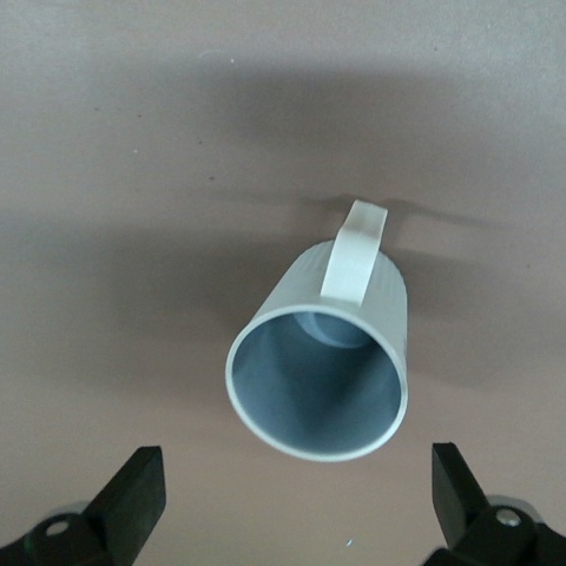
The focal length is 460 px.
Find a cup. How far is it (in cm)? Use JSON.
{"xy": [317, 380], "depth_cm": 27.3}
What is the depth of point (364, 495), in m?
0.361
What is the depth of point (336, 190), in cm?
26.4
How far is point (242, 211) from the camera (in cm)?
28.0
